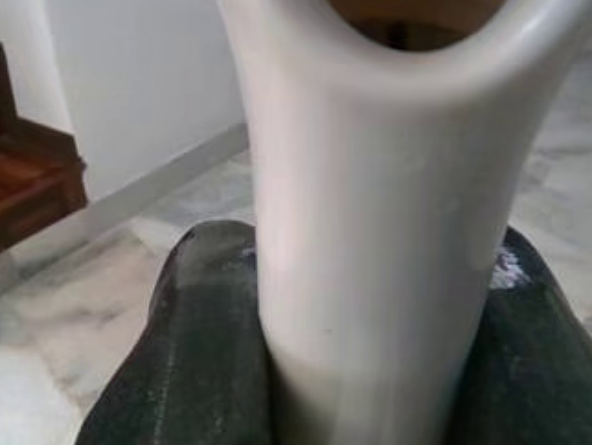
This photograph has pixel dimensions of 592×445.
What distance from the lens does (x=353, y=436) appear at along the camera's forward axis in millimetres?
73

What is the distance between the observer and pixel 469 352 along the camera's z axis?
0.235 feet

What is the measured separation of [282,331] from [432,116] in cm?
2.5

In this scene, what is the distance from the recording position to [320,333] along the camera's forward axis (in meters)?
0.07

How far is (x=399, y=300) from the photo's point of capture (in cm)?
6.1

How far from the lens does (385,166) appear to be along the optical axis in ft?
0.18

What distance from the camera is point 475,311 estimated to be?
66 mm

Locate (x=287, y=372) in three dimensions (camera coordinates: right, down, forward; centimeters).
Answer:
(-0.1, 1.4, 7.0)

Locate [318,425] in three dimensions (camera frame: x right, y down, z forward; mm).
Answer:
(2, 19, 72)

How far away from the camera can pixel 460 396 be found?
2.92 inches

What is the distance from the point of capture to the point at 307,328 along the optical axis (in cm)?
6.6

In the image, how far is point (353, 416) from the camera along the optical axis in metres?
0.07

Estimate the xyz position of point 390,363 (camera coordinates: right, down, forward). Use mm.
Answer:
(8, 12, 66)
